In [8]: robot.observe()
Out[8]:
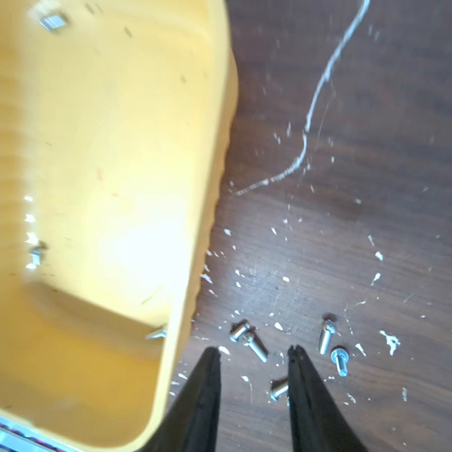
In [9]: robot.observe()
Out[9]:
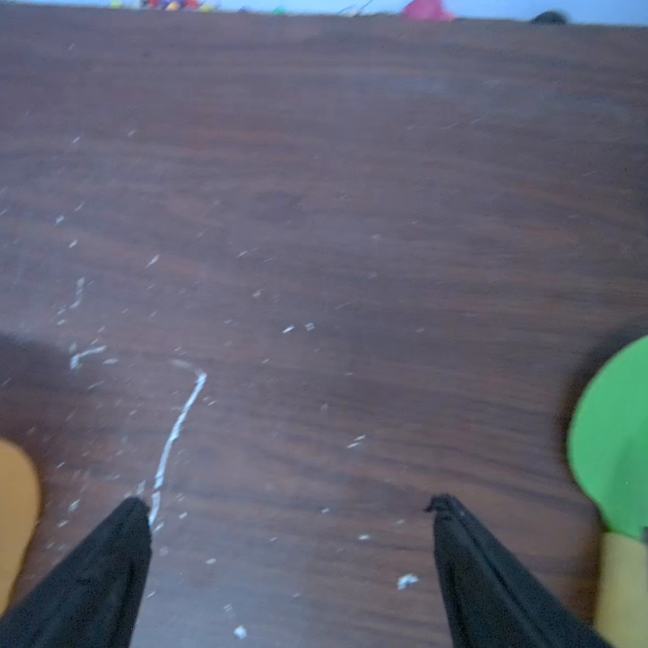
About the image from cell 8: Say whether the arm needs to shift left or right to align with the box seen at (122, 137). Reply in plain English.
Easy: left.

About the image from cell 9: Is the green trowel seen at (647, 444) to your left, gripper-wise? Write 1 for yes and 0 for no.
0

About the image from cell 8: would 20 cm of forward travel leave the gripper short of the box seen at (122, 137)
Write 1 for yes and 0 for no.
0

